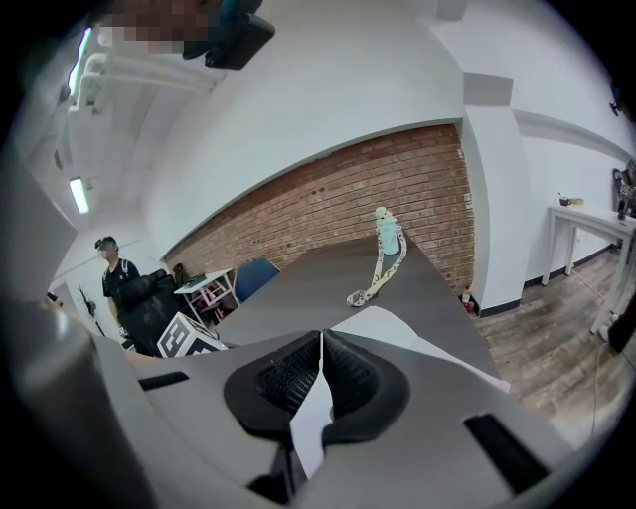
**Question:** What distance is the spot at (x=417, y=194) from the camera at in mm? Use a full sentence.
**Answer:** By my estimate, the spot at (x=417, y=194) is 943 millimeters from the camera.

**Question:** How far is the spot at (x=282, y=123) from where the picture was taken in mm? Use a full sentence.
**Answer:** Relative to the camera, the spot at (x=282, y=123) sits at a depth of 924 millimeters.

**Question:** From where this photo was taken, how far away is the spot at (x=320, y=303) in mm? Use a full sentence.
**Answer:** Along the camera's viewing axis, the spot at (x=320, y=303) is 493 millimeters out.

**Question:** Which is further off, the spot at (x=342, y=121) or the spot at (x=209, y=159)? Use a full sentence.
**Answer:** Looking at the spot at (x=342, y=121) and the spot at (x=209, y=159), the one further back is the spot at (x=209, y=159).

